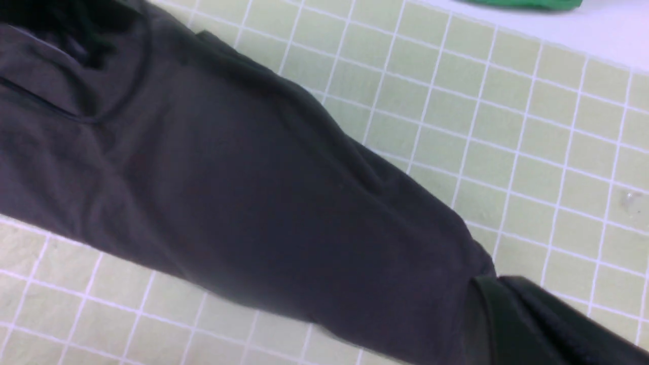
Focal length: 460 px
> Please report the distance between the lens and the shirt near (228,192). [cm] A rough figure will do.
41
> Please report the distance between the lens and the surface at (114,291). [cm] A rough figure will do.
40
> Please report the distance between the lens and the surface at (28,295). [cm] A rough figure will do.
39
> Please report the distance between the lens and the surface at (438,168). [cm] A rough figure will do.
43
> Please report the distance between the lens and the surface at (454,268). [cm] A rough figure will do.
40
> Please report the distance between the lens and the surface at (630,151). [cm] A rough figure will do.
44
